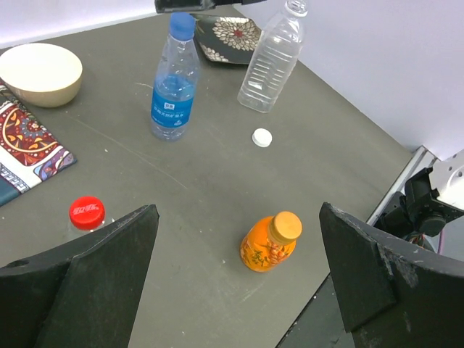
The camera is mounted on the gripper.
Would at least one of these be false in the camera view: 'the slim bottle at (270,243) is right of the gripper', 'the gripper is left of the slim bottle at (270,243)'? No.
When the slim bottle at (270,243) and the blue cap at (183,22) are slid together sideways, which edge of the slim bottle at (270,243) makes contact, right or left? Left.
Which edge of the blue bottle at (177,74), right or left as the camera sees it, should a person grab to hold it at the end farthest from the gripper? Left.
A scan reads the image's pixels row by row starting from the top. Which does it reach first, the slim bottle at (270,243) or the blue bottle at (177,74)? The blue bottle.
